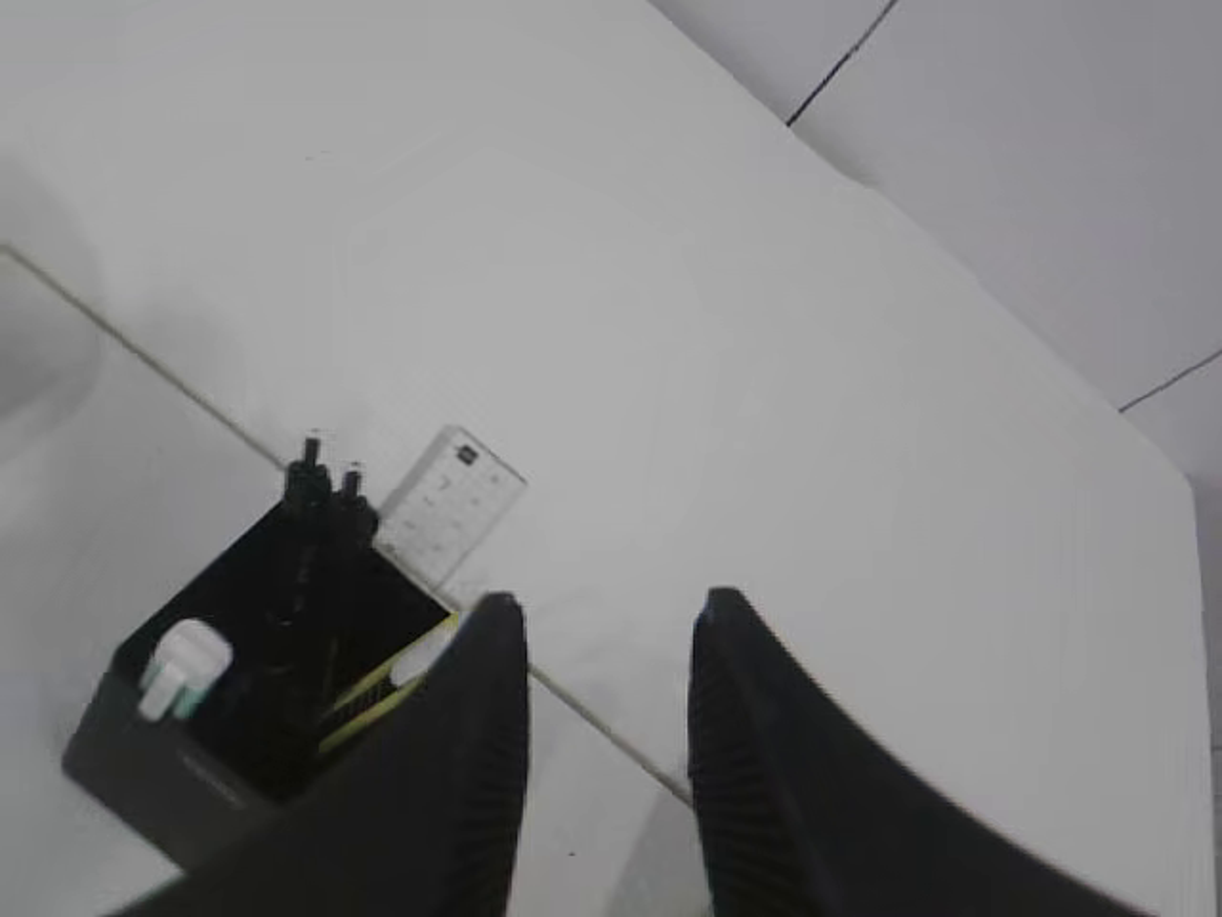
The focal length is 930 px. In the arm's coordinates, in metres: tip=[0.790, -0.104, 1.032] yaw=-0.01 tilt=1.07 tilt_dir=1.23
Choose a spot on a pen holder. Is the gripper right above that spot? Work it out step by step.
Pen holder: at (193, 782)
Going straight down, the gripper lands at: (190, 860)
Gap right in the image: about -0.015 m
Gap up in the image: about 0.011 m
Image right, in the arm's axes = (cos(yaw), sin(yaw)) = (cos(-0.01), sin(-0.01)) = (1.000, -0.010)
Image up, in the arm's axes = (-sin(yaw), cos(yaw)) = (0.010, 1.000)
Move = gap right * image right + gap up * image up = -0.015 * (1.000, -0.010) + 0.011 * (0.010, 1.000) = (-0.015, 0.011) m
Target = tip + move = (0.790, -0.104) + (-0.015, 0.011) = (0.775, -0.093) m
Distance to move = sqrt((-0.015)^2 + 0.011^2) = 0.019 m
Lined up (within 0.02 m)? 0.019 < 0.02, so yes
